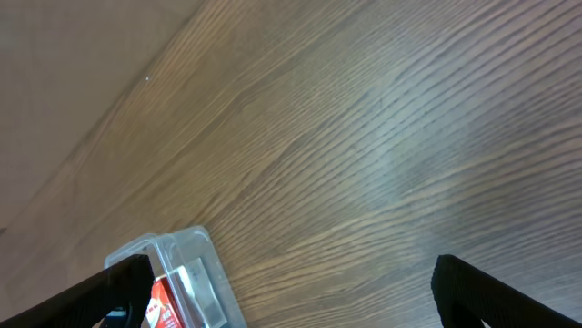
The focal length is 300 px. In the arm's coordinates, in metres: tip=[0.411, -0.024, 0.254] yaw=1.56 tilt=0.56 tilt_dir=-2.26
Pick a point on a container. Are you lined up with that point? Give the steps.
Container: at (185, 261)
Going straight down, the gripper lands at: (393, 176)
Error right in the image: about -0.265 m
Error up in the image: about -0.128 m
Image right, in the arm's axes = (cos(yaw), sin(yaw)) = (cos(1.56), sin(1.56)) = (0.011, 1.000)
Image up, in the arm's axes = (-sin(yaw), cos(yaw)) = (-1.000, 0.011)
Move = error right * image right + error up * image up = -0.265 * (0.011, 1.000) + (-0.128) * (-1.000, 0.011) = (0.125, -0.266) m
Goal = tip + move = (0.411, -0.024) + (0.125, -0.266) = (0.536, -0.290) m
Distance to move = sqrt(0.125^2 + (-0.266)^2) = 0.294 m
Lined up (within 0.02 m)? 0.294 >= 0.02, so no
